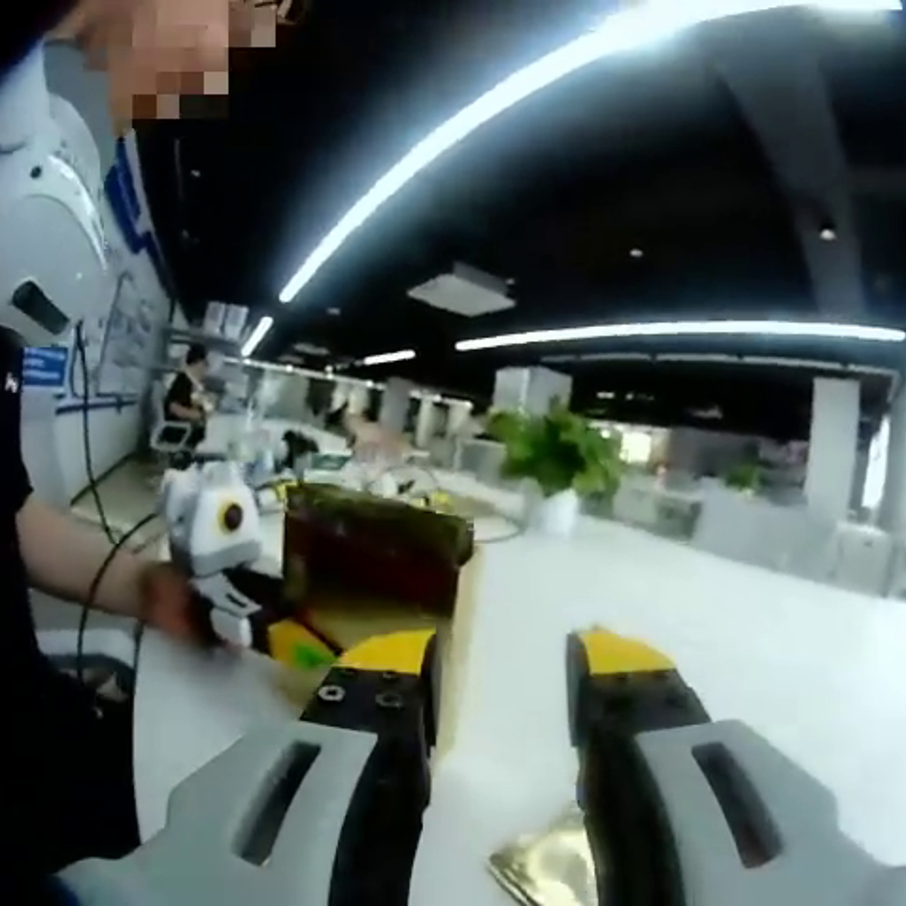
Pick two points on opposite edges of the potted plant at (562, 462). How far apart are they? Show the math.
Real span ~ 26.8 cm
Opposite edges: (516, 477), (617, 445)
Span in the image = sqrt((617 - 516)**2 + (477 - 445)**2) = 106 px
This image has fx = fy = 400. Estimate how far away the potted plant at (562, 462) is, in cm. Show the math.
Distance = focal length * real span / span in the image = 400 * 26.8 / 106 = 101.1 cm
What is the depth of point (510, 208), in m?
2.720
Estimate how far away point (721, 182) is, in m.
1.807
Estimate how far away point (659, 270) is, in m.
3.118
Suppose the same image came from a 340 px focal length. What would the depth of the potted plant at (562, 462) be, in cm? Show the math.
Distance = focal length * real span / span in the image = 340 * 26.8 / 106 = 86.0 cm
